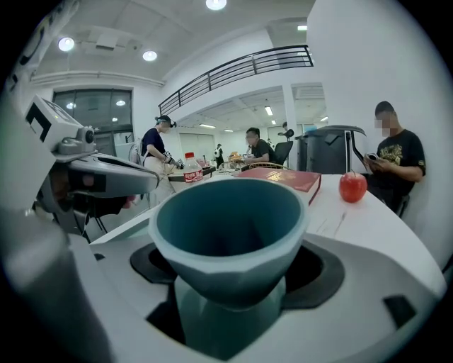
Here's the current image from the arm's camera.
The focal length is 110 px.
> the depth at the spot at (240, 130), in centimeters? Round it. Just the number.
642
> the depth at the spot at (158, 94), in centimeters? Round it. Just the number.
395
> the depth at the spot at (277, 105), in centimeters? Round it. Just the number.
343
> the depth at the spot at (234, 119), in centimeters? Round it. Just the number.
490
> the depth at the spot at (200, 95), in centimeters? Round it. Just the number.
298
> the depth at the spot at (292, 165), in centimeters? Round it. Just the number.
236
